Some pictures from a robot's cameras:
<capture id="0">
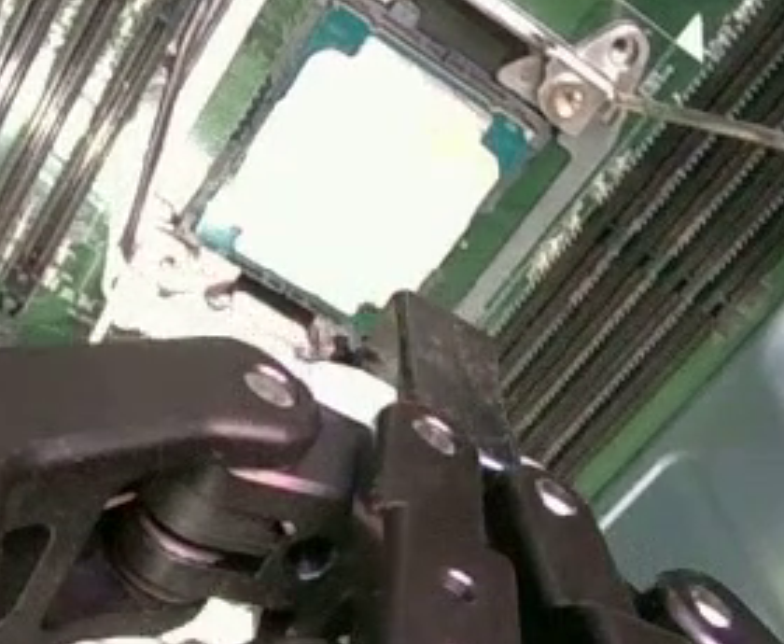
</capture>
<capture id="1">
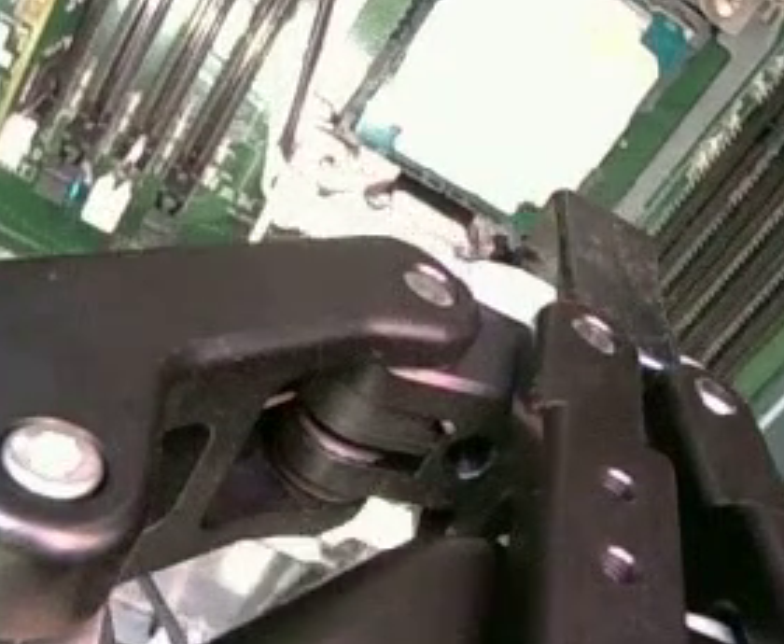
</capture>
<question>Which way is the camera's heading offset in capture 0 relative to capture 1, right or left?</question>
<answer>Right</answer>
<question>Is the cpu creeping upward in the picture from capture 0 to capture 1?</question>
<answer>Yes</answer>
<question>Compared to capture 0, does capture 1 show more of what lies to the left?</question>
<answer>Yes</answer>
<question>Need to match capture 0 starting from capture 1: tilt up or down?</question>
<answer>Up</answer>
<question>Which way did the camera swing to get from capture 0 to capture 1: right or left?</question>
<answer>Left</answer>
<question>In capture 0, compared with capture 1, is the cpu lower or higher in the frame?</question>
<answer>Lower</answer>
